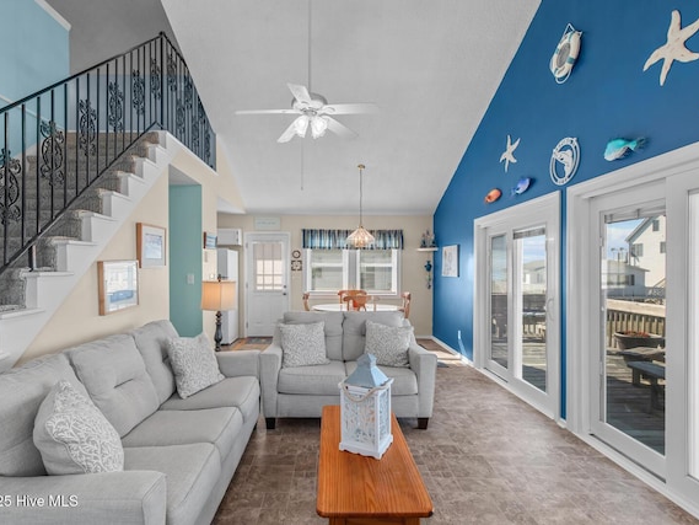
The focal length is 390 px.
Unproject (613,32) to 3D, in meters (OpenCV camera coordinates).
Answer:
(1.83, -1.59, 2.67)

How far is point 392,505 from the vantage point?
150 centimetres

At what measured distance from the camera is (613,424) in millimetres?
2851

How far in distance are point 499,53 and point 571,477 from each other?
3.88 metres

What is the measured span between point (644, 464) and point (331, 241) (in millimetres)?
5565

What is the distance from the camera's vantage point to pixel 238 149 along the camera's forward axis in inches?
212

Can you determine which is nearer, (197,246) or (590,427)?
(590,427)

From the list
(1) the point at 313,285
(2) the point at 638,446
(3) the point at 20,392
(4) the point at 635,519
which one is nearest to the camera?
(3) the point at 20,392

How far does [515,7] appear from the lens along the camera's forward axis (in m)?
3.62

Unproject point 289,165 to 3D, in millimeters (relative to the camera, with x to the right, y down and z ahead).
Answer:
(-874, -1412, 5713)

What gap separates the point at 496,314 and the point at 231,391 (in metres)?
3.33

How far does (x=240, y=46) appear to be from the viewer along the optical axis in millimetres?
3984

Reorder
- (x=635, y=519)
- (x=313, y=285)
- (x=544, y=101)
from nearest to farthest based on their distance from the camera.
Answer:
(x=635, y=519) → (x=544, y=101) → (x=313, y=285)

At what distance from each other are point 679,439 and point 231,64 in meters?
4.84

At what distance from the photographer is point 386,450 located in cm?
193

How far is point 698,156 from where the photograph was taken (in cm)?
203

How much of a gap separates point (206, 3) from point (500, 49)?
9.48 ft

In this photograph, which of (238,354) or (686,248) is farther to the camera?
(238,354)

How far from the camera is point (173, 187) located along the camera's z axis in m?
4.61

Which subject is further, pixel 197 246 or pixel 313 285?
pixel 313 285

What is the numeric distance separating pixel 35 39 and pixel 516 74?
482 centimetres

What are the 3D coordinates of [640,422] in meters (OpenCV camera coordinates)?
(1.99, 1.09, 2.63)

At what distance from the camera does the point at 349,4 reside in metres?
3.56
